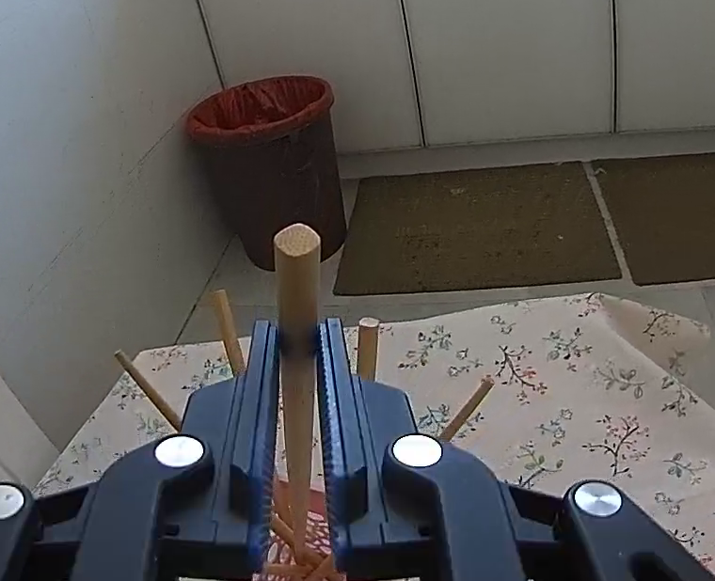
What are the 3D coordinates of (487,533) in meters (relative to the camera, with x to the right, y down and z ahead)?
(0.017, 0.031, 0.067)

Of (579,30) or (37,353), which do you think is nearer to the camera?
(37,353)

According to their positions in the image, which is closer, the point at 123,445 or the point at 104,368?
the point at 123,445

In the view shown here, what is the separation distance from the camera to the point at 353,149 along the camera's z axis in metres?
1.201

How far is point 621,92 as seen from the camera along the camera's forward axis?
3.346ft

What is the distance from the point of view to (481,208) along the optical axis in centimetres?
110.7

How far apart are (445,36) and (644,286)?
22.65 inches

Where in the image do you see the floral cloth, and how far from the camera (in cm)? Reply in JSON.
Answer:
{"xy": [639, 424], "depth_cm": 41.2}

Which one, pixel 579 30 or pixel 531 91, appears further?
pixel 531 91

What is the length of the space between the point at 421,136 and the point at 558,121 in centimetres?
28.8

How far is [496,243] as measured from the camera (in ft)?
3.370

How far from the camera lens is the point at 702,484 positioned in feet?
1.172

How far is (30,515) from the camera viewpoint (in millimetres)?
63

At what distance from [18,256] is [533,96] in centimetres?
94.2

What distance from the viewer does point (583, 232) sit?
3.275 feet

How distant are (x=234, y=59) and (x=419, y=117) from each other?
394 mm

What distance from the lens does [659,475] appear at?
14.81 inches

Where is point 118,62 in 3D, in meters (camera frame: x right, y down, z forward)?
(-0.366, -0.343, 0.784)
